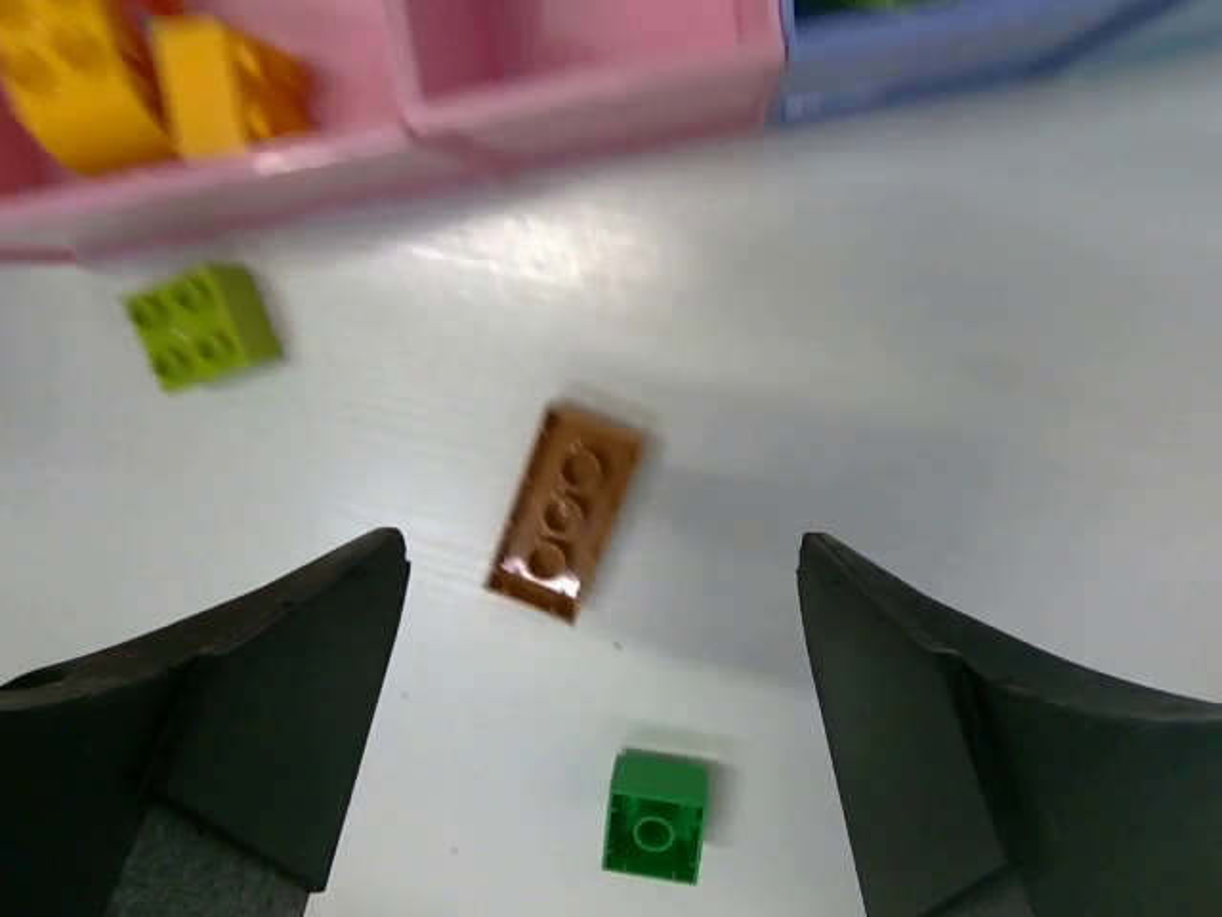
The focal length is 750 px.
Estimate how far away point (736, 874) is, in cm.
26.3
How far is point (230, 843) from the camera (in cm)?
8.6
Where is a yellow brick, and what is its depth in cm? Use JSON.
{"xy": [235, 94], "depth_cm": 18.9}
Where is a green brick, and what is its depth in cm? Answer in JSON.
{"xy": [201, 323], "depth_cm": 22.1}
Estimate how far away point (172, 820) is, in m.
0.075
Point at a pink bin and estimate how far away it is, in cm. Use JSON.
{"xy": [524, 62], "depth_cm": 20.9}
